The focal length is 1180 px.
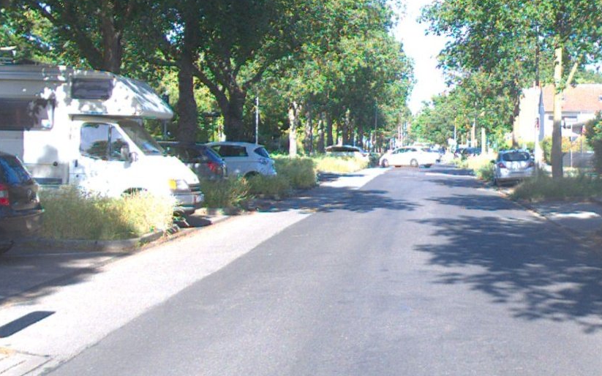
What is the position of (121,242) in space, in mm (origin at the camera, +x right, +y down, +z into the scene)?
(-2662, 772, 18126)

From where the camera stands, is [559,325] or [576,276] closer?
[559,325]

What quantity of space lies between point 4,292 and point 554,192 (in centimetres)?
2447

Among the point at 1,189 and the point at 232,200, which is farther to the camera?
the point at 232,200

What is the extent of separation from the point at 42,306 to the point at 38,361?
10.9 feet

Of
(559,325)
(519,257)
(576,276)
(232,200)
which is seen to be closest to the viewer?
(559,325)

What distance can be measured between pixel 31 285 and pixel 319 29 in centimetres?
3195

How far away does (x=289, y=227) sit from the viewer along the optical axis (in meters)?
23.5

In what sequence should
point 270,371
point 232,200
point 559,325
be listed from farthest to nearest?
point 232,200 > point 559,325 > point 270,371

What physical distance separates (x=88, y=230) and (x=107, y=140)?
18.1 feet

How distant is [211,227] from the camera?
23.9 metres

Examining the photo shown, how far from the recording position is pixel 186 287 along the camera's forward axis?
13.6m

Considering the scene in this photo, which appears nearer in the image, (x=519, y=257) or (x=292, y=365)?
(x=292, y=365)

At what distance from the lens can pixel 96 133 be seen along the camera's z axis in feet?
75.4

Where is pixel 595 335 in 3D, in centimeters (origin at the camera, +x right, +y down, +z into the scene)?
(248, 119, 980)

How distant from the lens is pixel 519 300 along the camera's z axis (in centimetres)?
1209

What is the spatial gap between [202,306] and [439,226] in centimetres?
1211

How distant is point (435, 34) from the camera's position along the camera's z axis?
5675cm

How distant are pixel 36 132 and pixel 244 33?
14224 mm

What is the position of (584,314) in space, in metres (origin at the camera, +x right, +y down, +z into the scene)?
(2.70, 1.15, 11.10)

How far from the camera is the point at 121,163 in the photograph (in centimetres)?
2348

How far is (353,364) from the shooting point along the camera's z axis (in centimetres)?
850

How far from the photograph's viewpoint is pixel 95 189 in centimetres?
2158
